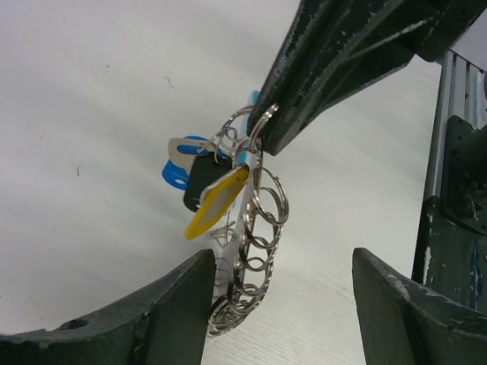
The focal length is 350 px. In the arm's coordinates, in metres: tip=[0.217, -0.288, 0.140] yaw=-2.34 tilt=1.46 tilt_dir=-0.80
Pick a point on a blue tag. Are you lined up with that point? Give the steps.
Blue tag: at (176, 172)
Where the gripper would land if it went straight down: (227, 327)
Error right in the picture ~ -0.049 m
Error up in the picture ~ 0.045 m
Picture right, in the arm's axes = (cos(yaw), sin(yaw)) = (cos(-2.34), sin(-2.34)) = (-0.696, -0.718)
Picture up, in the arm's axes = (-sin(yaw), cos(yaw)) = (0.718, -0.696)
Move = error right * picture right + error up * picture up = -0.049 * (-0.696, -0.718) + 0.045 * (0.718, -0.696) = (0.066, 0.004) m
Goal = tip + move = (0.217, -0.288) + (0.066, 0.004) = (0.283, -0.284) m
Distance to move = sqrt(0.066**2 + 0.004**2) = 0.066 m
Lined up (within 0.02 m)? 0.066 >= 0.02, so no
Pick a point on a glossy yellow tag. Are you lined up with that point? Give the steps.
Glossy yellow tag: at (216, 203)
Where the gripper would land if it went straight down: (227, 327)
Error right in the picture ~ -0.031 m
Error up in the picture ~ 0.013 m
Picture right, in the arm's axes = (cos(yaw), sin(yaw)) = (cos(-2.34), sin(-2.34)) = (-0.696, -0.718)
Picture up, in the arm's axes = (-sin(yaw), cos(yaw)) = (0.718, -0.696)
Move = error right * picture right + error up * picture up = -0.031 * (-0.696, -0.718) + 0.013 * (0.718, -0.696) = (0.031, 0.013) m
Goal = tip + move = (0.217, -0.288) + (0.031, 0.013) = (0.248, -0.275) m
Distance to move = sqrt(0.031**2 + 0.013**2) = 0.034 m
Lined up (within 0.02 m)? 0.034 >= 0.02, so no
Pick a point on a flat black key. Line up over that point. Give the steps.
Flat black key: at (203, 176)
Where the gripper would land if it went straight down: (227, 327)
Error right in the picture ~ -0.037 m
Error up in the picture ~ 0.030 m
Picture right, in the arm's axes = (cos(yaw), sin(yaw)) = (cos(-2.34), sin(-2.34)) = (-0.696, -0.718)
Picture up, in the arm's axes = (-sin(yaw), cos(yaw)) = (0.718, -0.696)
Move = error right * picture right + error up * picture up = -0.037 * (-0.696, -0.718) + 0.030 * (0.718, -0.696) = (0.047, 0.006) m
Goal = tip + move = (0.217, -0.288) + (0.047, 0.006) = (0.264, -0.282) m
Distance to move = sqrt(0.047**2 + 0.006**2) = 0.047 m
Already lined up (within 0.02 m)? 0.047 >= 0.02, so no
